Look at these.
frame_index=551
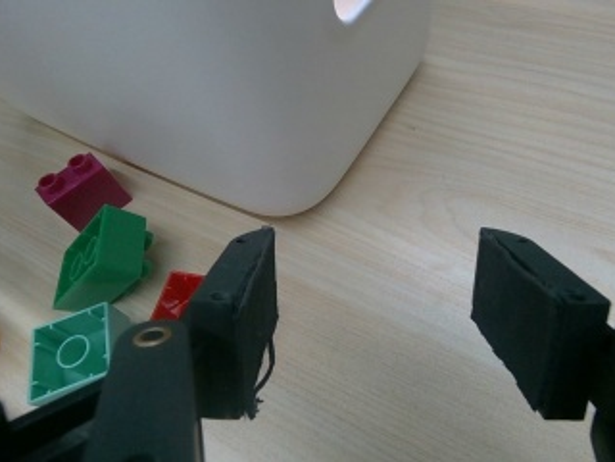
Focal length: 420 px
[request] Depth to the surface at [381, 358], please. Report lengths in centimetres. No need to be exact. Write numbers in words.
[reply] Seventeen centimetres
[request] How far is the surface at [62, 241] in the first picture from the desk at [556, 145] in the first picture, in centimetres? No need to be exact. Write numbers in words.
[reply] Twenty-seven centimetres
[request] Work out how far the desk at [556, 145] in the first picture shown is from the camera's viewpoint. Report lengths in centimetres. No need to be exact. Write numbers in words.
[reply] Twenty-one centimetres
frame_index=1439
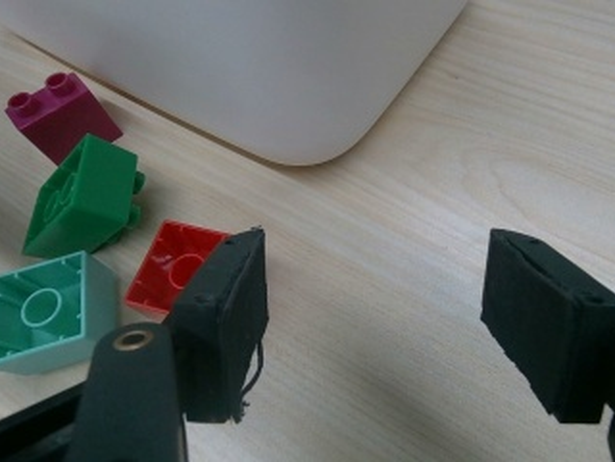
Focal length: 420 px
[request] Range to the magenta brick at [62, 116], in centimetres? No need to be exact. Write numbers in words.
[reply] Eighteen centimetres
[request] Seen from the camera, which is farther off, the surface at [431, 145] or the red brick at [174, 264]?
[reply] The surface at [431, 145]
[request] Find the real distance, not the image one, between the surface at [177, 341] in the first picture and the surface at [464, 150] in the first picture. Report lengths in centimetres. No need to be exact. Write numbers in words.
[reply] Nineteen centimetres
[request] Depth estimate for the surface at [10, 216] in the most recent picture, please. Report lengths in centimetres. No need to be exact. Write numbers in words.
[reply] Nineteen centimetres
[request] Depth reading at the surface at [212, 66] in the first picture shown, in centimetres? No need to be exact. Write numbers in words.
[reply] Thirteen centimetres
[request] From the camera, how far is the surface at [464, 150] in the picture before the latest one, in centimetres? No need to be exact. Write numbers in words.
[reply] Twenty-two centimetres
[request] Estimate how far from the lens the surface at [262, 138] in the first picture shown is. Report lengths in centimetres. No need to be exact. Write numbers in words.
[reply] Sixteen centimetres
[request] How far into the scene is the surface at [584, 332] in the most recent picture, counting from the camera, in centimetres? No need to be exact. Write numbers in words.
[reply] Six centimetres
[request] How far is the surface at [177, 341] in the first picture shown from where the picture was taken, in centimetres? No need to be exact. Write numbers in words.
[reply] Seven centimetres
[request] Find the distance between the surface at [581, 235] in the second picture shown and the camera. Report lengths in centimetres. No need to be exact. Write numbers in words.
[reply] Fifteen centimetres
